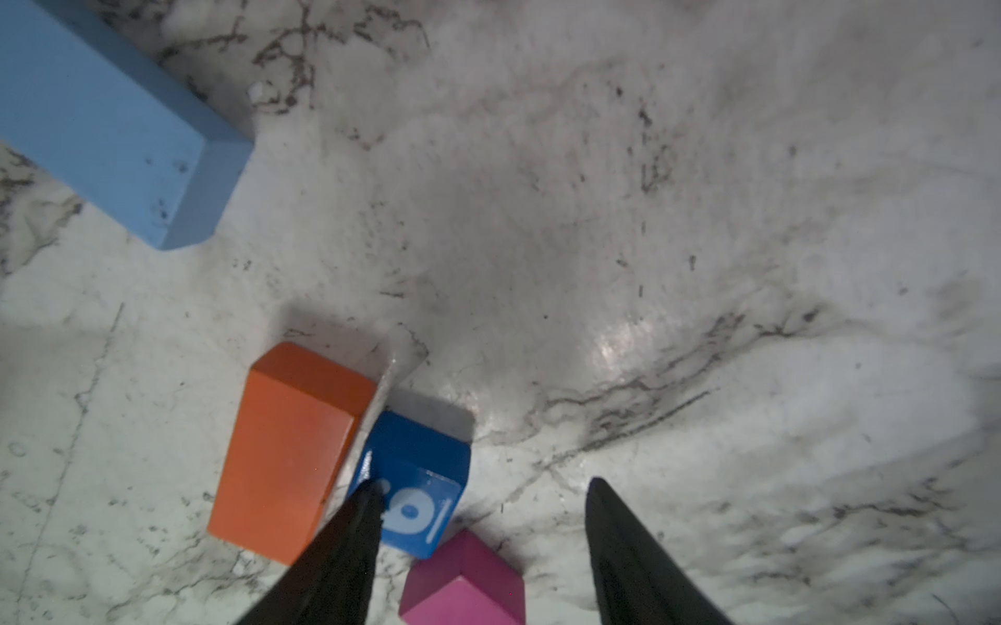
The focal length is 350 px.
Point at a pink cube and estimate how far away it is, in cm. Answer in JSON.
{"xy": [464, 587], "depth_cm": 10.7}
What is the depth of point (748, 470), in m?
0.106
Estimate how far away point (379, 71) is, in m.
0.078
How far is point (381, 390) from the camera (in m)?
0.104
